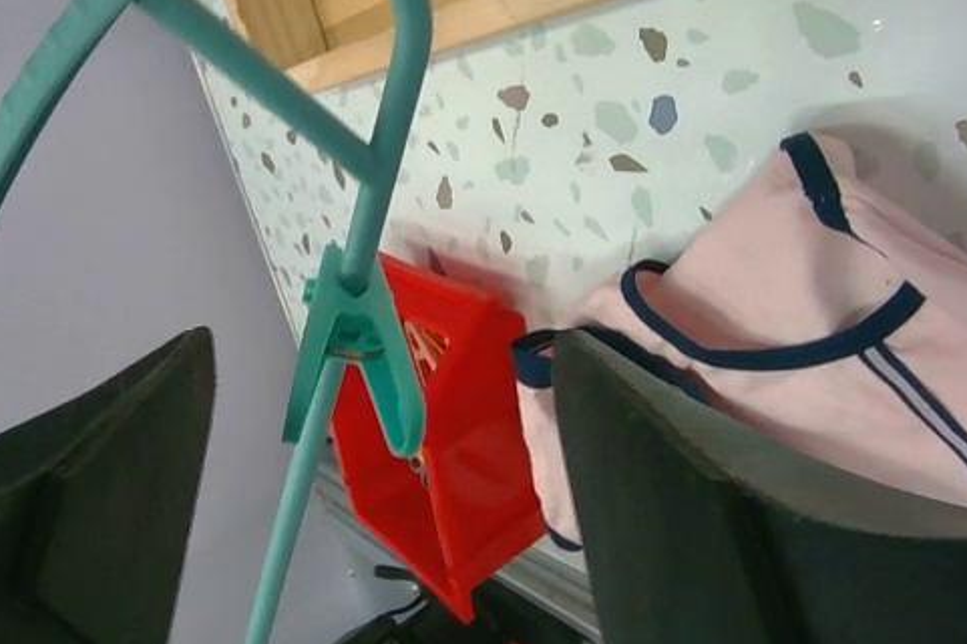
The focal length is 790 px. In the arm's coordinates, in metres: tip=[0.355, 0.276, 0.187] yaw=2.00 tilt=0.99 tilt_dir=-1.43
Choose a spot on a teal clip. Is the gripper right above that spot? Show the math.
Teal clip: at (354, 331)
Where the gripper would land: (384, 347)
Offset right in the picture ≈ -0.008 m
Offset up in the picture ≈ -0.001 m
Picture right, in the arm's axes = (cos(yaw), sin(yaw)) = (cos(2.00), sin(2.00)) = (-0.416, 0.909)
Picture up, in the arm's axes = (-sin(yaw), cos(yaw)) = (-0.909, -0.416)
Move = offset right * picture right + offset up * picture up = -0.008 * (-0.416, 0.909) + (-0.001) * (-0.909, -0.416) = (0.004, -0.007) m
Goal = tip + move = (0.355, 0.276) + (0.004, -0.007) = (0.359, 0.269) m
Distance to move = sqrt(0.004^2 + (-0.007)^2) = 0.008 m
Lined up (within 0.02 m)? 0.008 < 0.02, so yes
